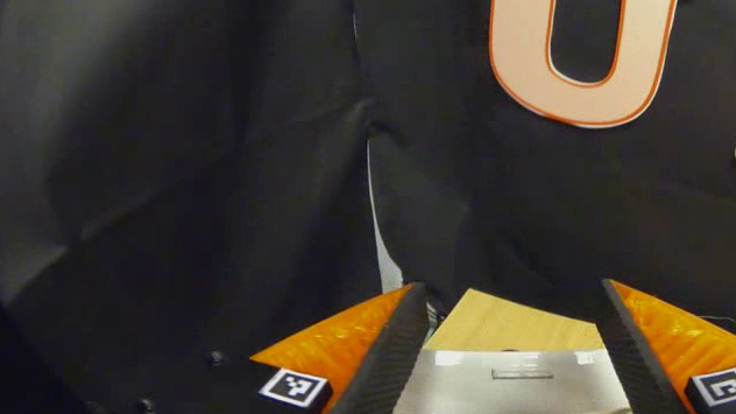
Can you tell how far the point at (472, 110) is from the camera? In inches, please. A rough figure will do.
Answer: 28
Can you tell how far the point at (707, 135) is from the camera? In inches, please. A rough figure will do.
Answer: 14
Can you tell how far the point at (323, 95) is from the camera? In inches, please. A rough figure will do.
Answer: 31
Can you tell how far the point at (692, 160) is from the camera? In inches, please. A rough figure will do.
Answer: 15
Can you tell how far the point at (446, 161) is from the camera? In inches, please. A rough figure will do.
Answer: 34
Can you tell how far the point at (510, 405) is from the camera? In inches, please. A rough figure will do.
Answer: 6
